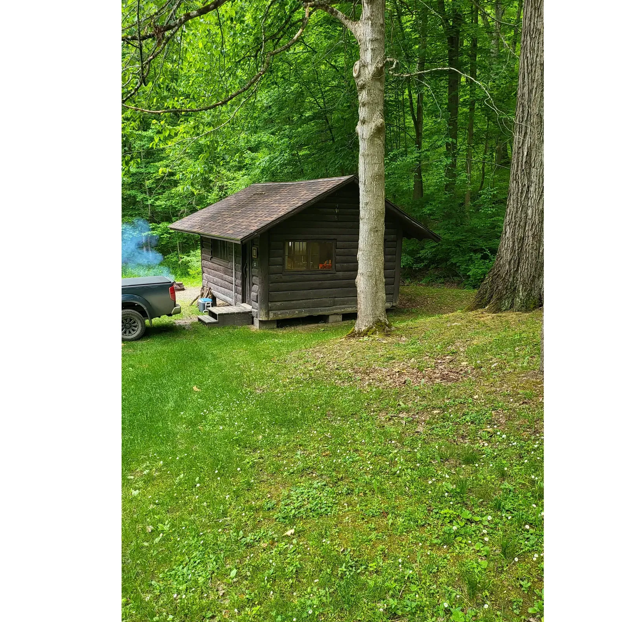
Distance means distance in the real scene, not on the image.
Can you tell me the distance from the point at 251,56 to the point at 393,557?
26.0 ft

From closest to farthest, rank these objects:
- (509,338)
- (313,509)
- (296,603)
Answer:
(296,603)
(313,509)
(509,338)

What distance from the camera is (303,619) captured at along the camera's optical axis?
2221mm

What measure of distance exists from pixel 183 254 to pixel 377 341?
1513cm

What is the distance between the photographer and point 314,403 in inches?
194

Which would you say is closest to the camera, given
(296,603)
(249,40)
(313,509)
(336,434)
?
(296,603)

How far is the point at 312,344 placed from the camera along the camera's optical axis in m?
7.82

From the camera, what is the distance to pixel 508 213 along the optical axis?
280 inches

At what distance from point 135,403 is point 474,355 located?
12.1 feet

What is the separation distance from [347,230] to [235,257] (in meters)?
2.52

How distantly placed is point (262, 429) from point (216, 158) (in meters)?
10.6

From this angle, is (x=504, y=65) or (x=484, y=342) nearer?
(x=484, y=342)

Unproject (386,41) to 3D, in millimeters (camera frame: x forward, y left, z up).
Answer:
(13072, -1881, 6661)

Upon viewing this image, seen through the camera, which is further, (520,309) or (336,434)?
(520,309)

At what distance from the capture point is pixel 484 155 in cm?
1438

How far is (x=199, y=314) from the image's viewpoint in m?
12.0

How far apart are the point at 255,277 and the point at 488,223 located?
21.5 ft

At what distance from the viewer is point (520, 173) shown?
22.8 ft

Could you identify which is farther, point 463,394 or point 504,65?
point 504,65

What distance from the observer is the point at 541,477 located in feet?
9.58

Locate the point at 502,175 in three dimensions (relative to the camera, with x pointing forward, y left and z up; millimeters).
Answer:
(14453, -5329, 3770)

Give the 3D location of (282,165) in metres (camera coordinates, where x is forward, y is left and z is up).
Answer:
(15.43, 0.82, 4.22)

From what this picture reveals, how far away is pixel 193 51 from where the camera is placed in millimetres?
7727
